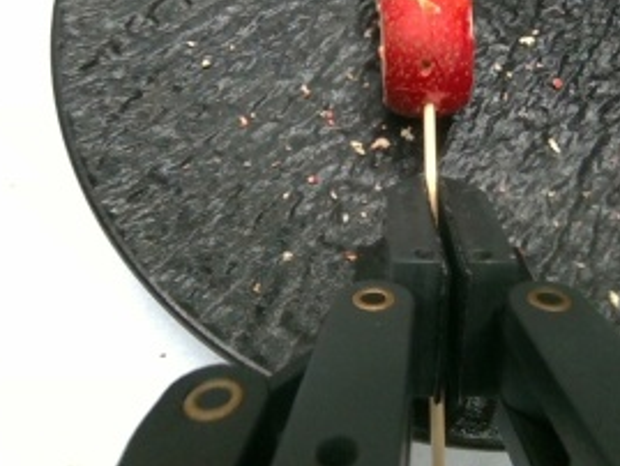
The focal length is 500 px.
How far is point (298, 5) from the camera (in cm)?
13.5
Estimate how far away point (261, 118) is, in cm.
12.2
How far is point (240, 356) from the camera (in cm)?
9.4
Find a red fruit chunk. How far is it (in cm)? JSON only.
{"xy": [422, 5], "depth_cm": 9.6}
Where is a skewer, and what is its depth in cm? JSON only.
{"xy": [432, 128], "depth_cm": 10.5}
